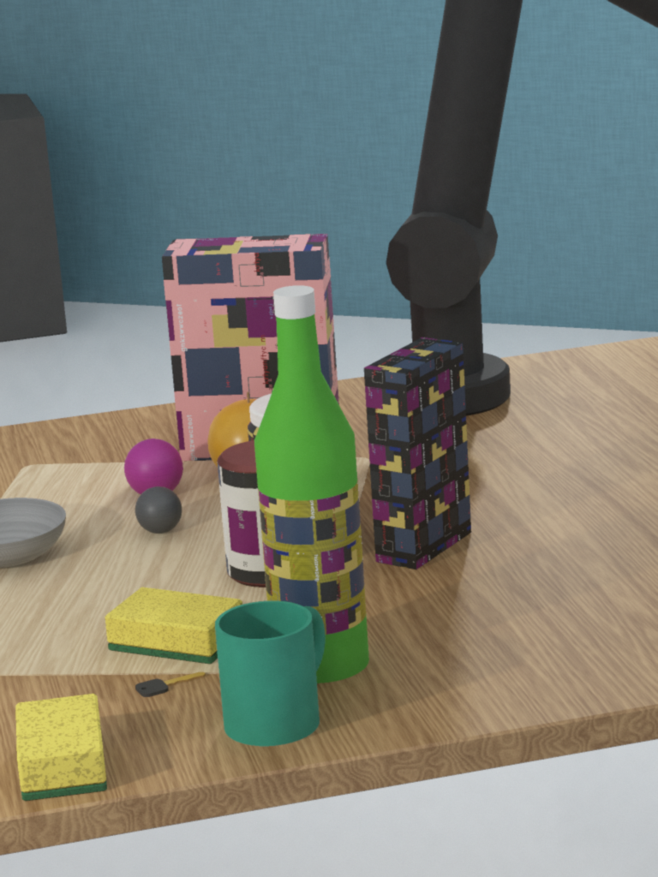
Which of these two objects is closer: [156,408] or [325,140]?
[156,408]

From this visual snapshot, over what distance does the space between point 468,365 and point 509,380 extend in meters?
0.052

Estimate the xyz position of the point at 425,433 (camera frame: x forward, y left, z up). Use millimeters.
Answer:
(1869, -82, 4)

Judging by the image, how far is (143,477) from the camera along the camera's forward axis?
206.4 centimetres

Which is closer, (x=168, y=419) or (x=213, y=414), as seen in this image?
(x=213, y=414)

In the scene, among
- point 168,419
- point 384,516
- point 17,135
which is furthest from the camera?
point 17,135

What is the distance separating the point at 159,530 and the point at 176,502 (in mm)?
29

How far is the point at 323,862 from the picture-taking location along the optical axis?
2.798 meters

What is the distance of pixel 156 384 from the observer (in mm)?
4743

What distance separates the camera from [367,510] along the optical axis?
2.030 meters

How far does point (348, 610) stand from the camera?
5.501ft

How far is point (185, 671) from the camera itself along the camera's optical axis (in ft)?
5.654

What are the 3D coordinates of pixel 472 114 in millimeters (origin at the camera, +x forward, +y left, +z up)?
(2175, -142, 320)

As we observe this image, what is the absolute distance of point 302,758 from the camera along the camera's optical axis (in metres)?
1.575

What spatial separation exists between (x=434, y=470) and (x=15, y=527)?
0.399 meters

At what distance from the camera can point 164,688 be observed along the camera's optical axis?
169.2 cm

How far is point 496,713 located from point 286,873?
1.222 meters
